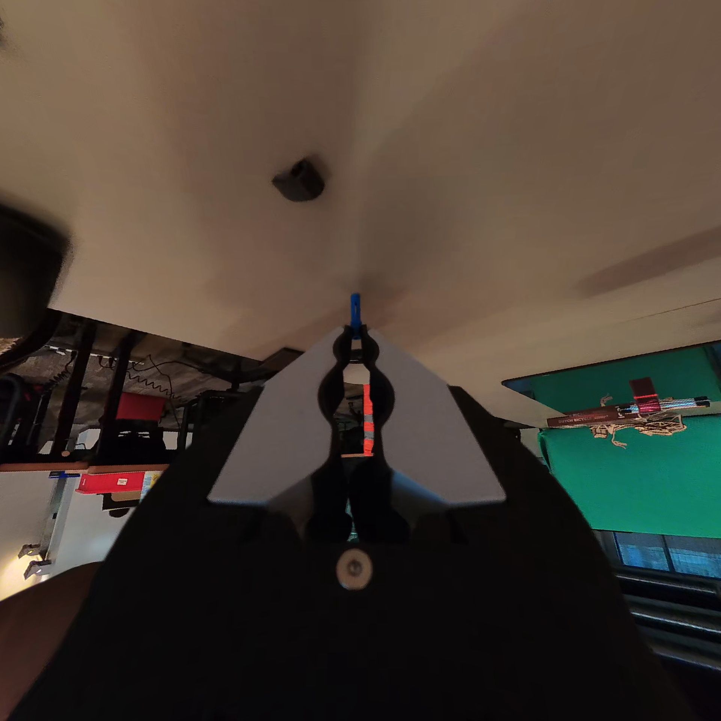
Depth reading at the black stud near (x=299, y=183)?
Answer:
about 8.7 cm
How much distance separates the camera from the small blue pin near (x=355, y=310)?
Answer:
about 15.2 cm
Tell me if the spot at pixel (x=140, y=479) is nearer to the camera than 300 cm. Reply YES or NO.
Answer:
YES
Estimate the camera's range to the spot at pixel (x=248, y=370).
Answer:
about 216.4 cm
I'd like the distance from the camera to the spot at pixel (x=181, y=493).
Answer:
about 6.5 cm
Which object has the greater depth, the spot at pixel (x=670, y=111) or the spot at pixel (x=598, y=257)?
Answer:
the spot at pixel (x=598, y=257)
